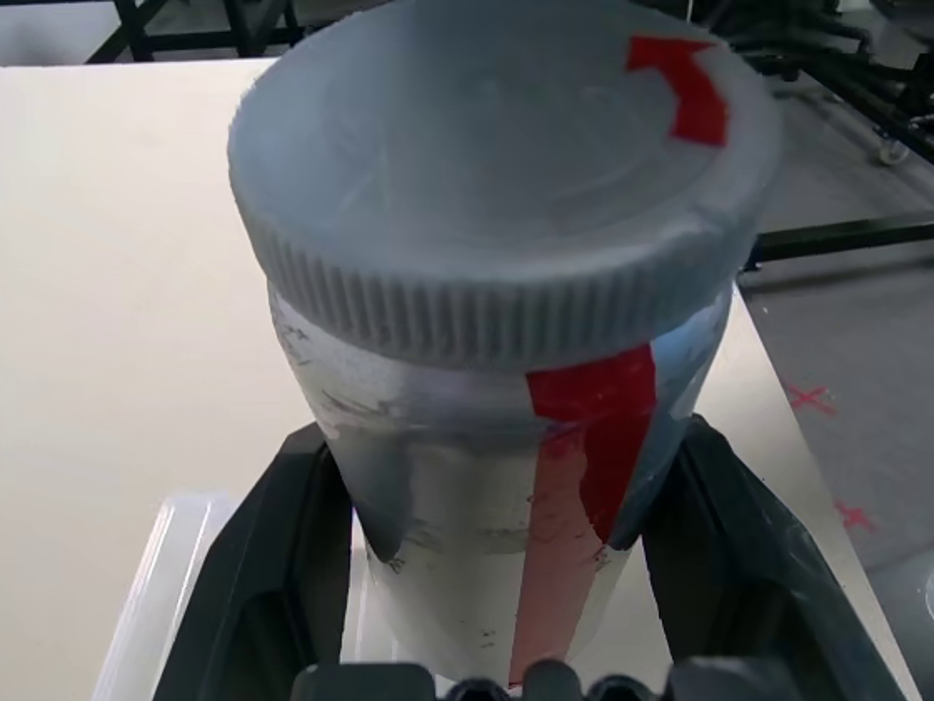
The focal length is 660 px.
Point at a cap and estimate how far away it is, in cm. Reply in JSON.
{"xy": [502, 184], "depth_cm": 5.7}
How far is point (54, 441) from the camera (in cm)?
26.6
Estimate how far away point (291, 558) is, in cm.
8.4
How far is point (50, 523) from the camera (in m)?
0.24
